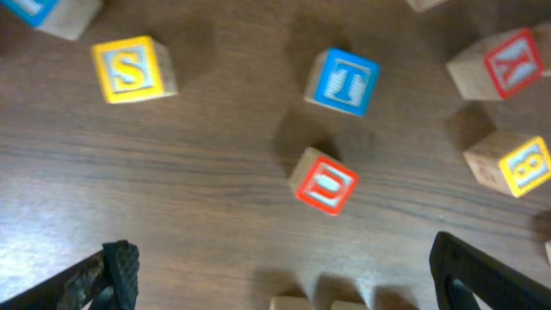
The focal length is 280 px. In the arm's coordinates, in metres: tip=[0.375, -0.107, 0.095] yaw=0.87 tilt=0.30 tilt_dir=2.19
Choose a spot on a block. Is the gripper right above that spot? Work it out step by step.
Block: at (343, 78)
Going straight down, the gripper lands at: (263, 178)
Error right in the picture ≈ 0.044 m
Error up in the picture ≈ 0.066 m
Picture right, in the arm's axes = (cos(yaw), sin(yaw)) = (cos(0.87), sin(0.87)) = (0.645, 0.764)
Picture up, in the arm's axes = (-sin(yaw), cos(yaw)) = (-0.764, 0.645)
Move = error right × picture right + error up × picture up = 0.044 × (0.645, 0.764) + 0.066 × (-0.764, 0.645) = (-0.022, 0.076) m
New position = tip + move = (0.375, -0.107) + (-0.022, 0.076) = (0.353, -0.031) m
Length of the move = √((-0.022)² + 0.076²) = 0.079 m
Lined up (within 0.02 m)? 0.079 ≥ 0.02, so no
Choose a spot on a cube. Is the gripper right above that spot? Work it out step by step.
Cube: at (508, 158)
Going straight down, the gripper lands at: (263, 178)
Error right in the picture ≈ 0.154 m
Error up in the picture ≈ 0.020 m
Picture right, in the arm's axes = (cos(yaw), sin(yaw)) = (cos(0.87), sin(0.87)) = (0.645, 0.764)
Picture up, in the arm's axes = (-sin(yaw), cos(yaw)) = (-0.764, 0.645)
Move = error right × picture right + error up × picture up = 0.154 × (0.645, 0.764) + 0.020 × (-0.764, 0.645) = (0.084, 0.131) m
New position = tip + move = (0.375, -0.107) + (0.084, 0.131) = (0.459, 0.024) m
Length of the move = √(0.084² + 0.131²) = 0.156 m
Lined up (within 0.02 m)? 0.156 ≥ 0.02, so no
